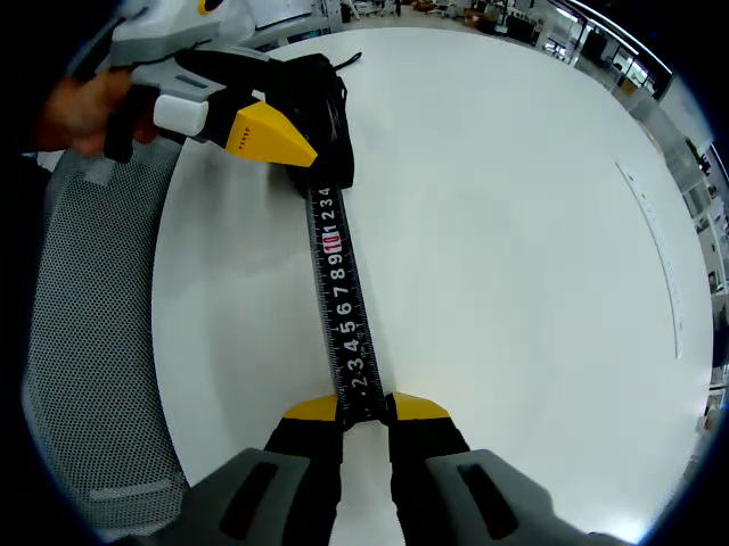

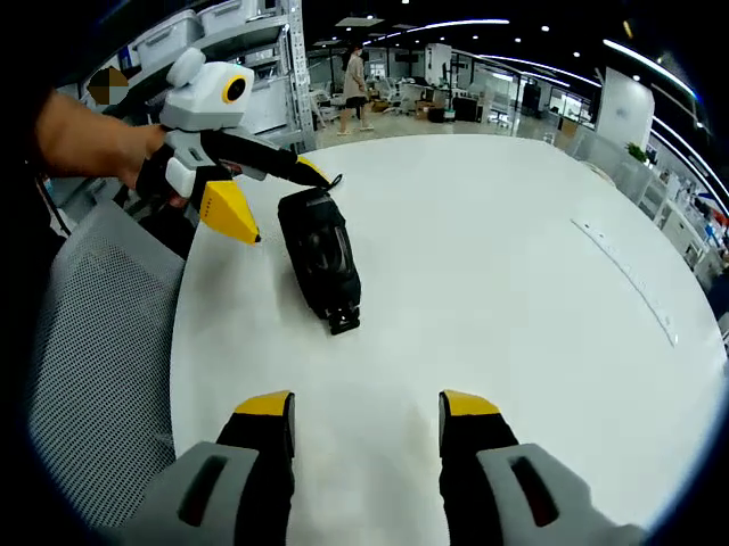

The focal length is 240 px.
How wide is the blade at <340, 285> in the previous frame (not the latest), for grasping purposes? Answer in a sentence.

My estimate is 2.2 cm.

